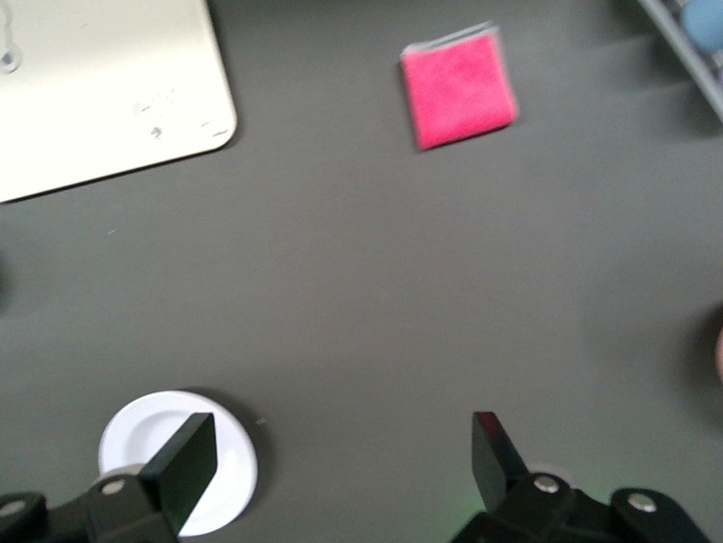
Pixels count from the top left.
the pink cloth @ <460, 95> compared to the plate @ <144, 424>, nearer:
The pink cloth.
